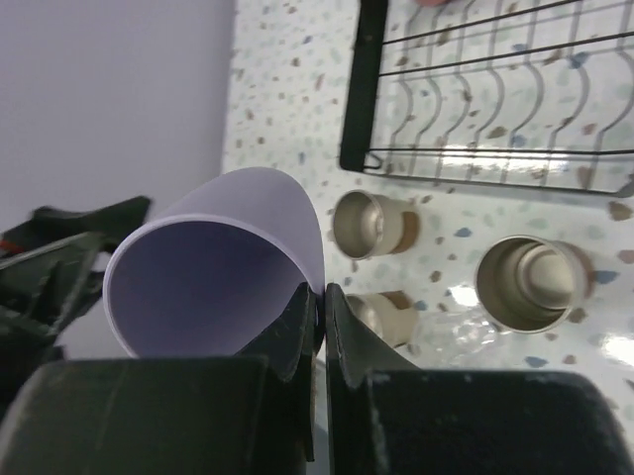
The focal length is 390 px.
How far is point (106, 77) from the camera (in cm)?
66.2
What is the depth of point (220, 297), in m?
0.18
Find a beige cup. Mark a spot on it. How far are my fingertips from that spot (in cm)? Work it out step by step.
Where the fingertips would meet: pixel (321, 290), depth: about 14.9 cm
Beige cup: pixel (372, 225), depth: about 47.8 cm
Forward = object depth - fingertip depth = 47.8 - 14.9 = 32.9 cm
Right of the fingertips: about 6.0 cm
Down from the fingertips: about -4.0 cm
Distance = sqrt(forward^2 + right^2 + down^2) = sqrt(32.9^2 + 6.0^2 + (-4.0)^2) = 33.7 cm
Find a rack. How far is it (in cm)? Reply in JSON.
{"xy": [498, 93], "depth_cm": 39.4}
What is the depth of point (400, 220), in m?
0.43
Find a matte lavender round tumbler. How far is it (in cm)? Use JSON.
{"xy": [205, 276], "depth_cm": 18.2}
